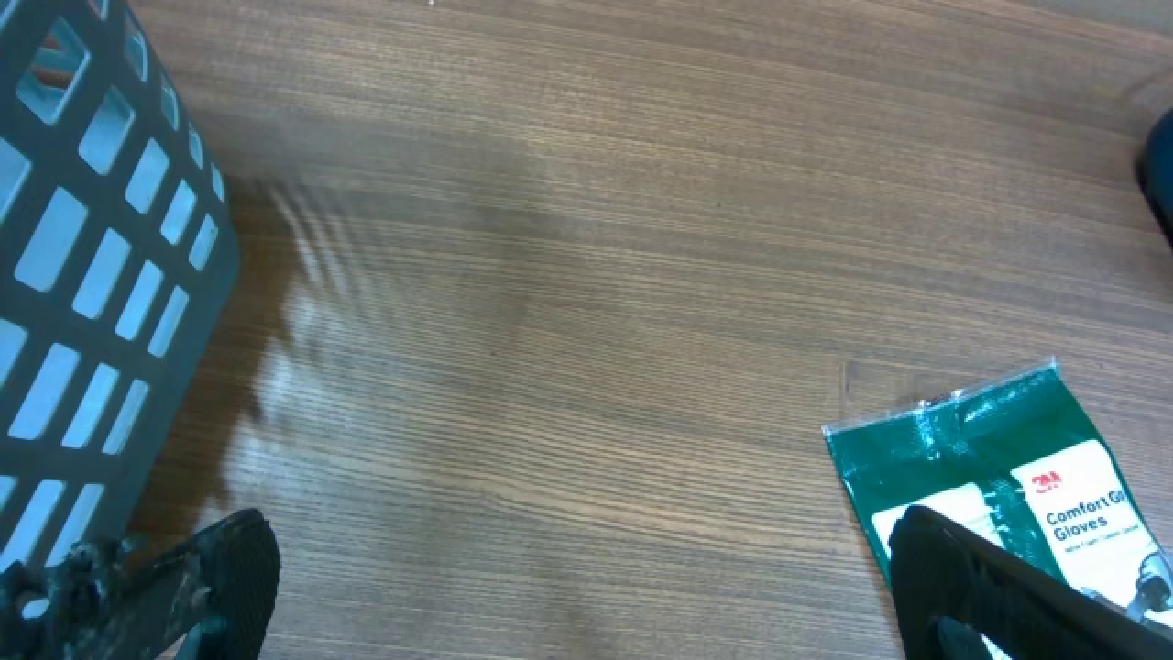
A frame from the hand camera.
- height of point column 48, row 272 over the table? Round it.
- About 0.12 m
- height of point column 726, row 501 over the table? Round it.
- About 0.00 m
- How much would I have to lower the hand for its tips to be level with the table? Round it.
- About 0.17 m
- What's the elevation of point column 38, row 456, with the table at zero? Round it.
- About 0.09 m
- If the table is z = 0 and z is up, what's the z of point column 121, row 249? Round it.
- About 0.10 m
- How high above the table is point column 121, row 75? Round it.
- About 0.13 m
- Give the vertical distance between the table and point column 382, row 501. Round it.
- About 0.00 m
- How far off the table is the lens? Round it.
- About 0.27 m
